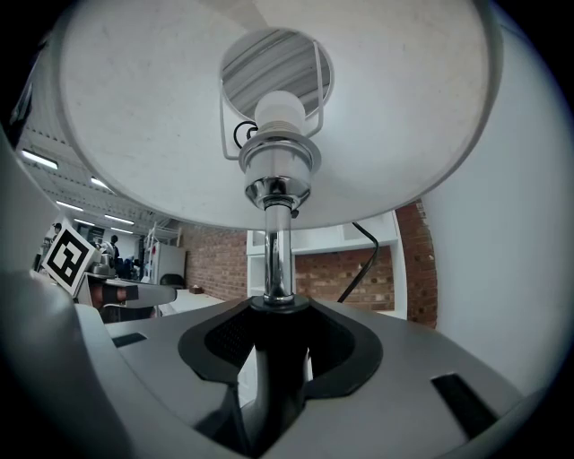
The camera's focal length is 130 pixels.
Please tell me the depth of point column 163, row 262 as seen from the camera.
~187.8 cm.
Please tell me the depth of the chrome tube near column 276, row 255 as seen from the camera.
~8.8 cm.
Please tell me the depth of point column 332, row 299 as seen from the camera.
~90.4 cm.
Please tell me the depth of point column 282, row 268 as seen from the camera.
~8.6 cm.
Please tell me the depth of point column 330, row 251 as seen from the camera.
~84.5 cm.
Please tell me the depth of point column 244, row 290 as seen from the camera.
~135.3 cm.
